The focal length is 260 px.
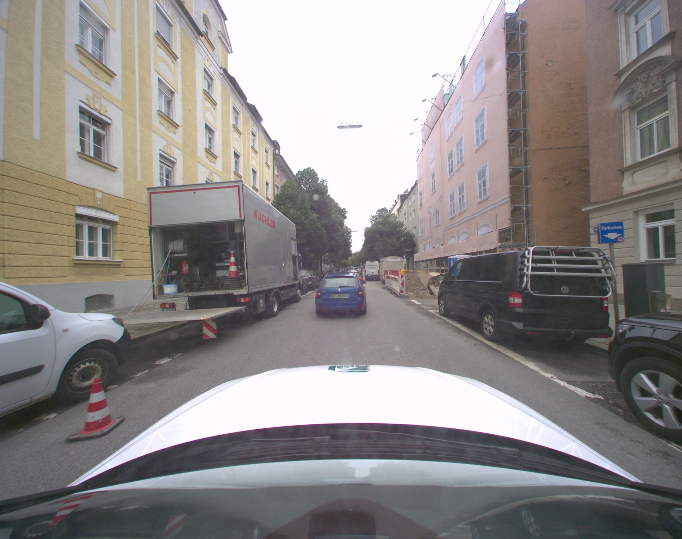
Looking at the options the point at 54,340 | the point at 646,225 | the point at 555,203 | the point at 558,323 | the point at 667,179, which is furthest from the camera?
the point at 555,203

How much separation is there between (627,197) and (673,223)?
1.61 metres

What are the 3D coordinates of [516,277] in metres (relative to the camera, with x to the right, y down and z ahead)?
(3.22, 0.17, 4.82)

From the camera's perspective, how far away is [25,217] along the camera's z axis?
24.8 feet

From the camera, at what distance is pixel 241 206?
6535 mm

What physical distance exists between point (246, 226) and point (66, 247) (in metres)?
7.07

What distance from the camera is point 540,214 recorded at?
13.6m

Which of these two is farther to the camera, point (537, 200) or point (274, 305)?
point (537, 200)

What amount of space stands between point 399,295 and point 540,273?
9.83m

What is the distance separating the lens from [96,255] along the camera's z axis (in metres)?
10.0

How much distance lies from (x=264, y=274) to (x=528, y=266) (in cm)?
661

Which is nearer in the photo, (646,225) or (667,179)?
(667,179)

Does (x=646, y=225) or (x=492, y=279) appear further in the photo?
(x=646, y=225)

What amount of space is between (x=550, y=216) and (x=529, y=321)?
12.0 metres

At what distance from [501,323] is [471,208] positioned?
15132 millimetres

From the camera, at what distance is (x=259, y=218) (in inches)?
301

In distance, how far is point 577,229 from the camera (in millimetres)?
13424

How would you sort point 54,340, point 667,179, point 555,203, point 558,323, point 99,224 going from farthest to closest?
point 555,203 → point 99,224 → point 667,179 → point 558,323 → point 54,340

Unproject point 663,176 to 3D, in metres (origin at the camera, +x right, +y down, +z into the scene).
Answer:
(9.83, -2.80, 7.90)

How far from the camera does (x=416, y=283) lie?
53.1ft

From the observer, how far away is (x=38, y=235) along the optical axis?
7877mm

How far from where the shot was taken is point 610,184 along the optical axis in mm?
9525

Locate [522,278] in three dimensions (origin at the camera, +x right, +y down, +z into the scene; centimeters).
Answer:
(323, 20, 468)
